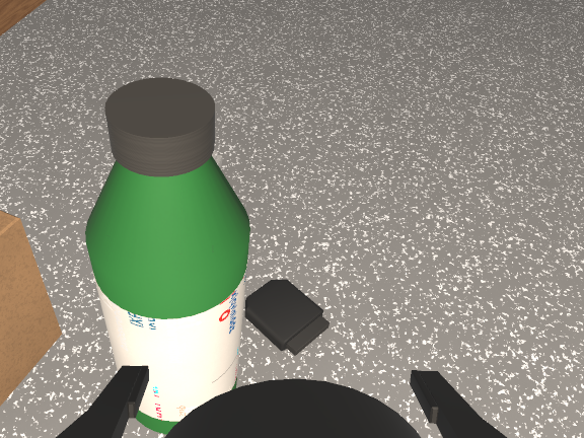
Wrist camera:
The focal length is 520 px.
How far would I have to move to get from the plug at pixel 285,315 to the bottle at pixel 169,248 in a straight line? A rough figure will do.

5 inches

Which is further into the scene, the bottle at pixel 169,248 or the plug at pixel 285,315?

The plug

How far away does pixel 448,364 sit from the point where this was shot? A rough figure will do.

11 inches

